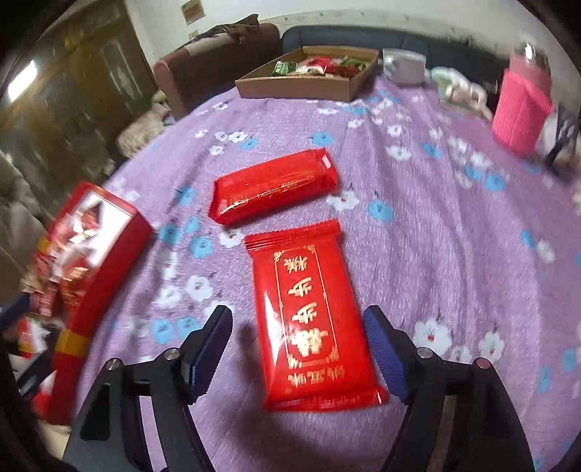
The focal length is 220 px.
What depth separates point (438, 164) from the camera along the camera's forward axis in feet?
0.549

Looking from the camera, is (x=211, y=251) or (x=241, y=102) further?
(x=241, y=102)

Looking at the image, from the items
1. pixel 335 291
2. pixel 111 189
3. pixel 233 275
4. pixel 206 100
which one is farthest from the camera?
pixel 206 100

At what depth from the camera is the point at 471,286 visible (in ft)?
0.371

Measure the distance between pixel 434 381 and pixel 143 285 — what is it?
0.190 meters

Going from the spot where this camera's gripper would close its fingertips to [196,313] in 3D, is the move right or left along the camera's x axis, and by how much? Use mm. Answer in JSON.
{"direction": "left", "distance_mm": 67}

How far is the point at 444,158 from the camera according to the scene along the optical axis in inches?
6.70

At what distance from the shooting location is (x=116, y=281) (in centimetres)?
14.2

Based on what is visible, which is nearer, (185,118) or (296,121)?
(296,121)

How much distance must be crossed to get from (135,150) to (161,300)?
2.295 meters

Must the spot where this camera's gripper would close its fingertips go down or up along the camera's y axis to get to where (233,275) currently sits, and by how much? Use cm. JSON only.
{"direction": "up", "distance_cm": 2.0}

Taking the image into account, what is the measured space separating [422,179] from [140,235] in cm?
24.5

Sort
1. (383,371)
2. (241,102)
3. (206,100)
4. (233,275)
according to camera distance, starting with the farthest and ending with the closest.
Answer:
(206,100) → (241,102) → (233,275) → (383,371)

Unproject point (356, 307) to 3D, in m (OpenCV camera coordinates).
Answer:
(0.032, 0.030, 0.113)

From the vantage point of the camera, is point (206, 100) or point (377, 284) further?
point (206, 100)

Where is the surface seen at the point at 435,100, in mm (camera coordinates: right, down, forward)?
(223, -240, 246)

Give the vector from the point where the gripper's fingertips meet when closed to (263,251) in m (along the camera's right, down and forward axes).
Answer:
(-0.021, -0.036, 0.006)

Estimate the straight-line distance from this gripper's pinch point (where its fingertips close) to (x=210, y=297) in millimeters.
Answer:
59

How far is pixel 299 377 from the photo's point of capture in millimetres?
94

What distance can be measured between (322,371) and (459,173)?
20.2cm

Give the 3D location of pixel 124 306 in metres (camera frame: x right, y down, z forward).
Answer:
(-0.138, 0.045, 0.136)

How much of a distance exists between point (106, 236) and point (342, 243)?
241 millimetres

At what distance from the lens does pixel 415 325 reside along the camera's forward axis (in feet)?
0.363

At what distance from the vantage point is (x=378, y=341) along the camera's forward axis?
0.091 m

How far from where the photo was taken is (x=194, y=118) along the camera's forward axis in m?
0.291

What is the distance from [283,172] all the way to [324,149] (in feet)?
0.152

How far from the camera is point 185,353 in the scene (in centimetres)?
7.3
